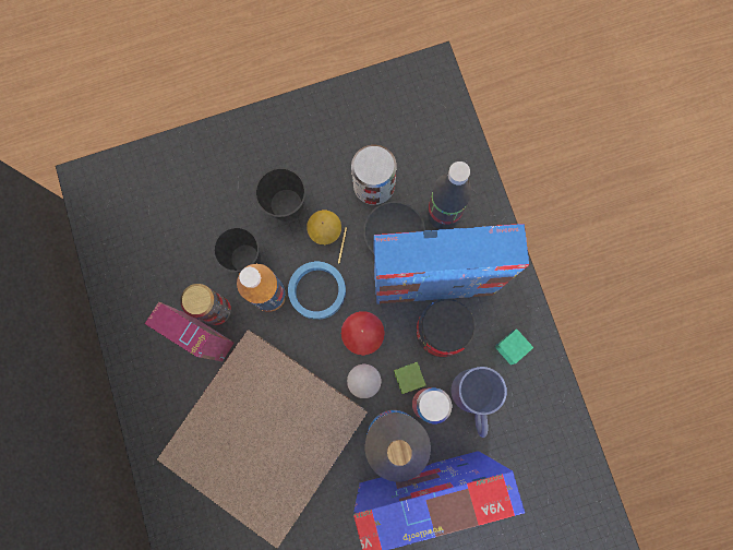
I want to know how far the box at (189, 333) is from the camera.
[1] 286.8 centimeters [2] 169.1 centimeters [3] 486.3 centimeters [4] 99.7 centimeters
Answer:
[4]
Guess how far the block at (409, 378) is from the lens.
[1] 111.1 centimeters [2] 73.0 centimeters
Answer:
[1]
For this image, determine the depth of point (491, 290).
[1] 53.9 centimeters [2] 111.3 centimeters
Answer:
[2]
Could you check if point (239, 533) is closer to the camera than 52 centimeters?
[1] Yes [2] No
Answer:
[2]
From the camera's point of view, is point (367, 200) more than 300 centimeters away?
[1] Yes [2] No
Answer:
[2]
the depth at the mug at (479, 394)?
[1] 64.5 centimeters [2] 20.6 centimeters [3] 114.1 centimeters [4] 36.4 centimeters
Answer:
[3]
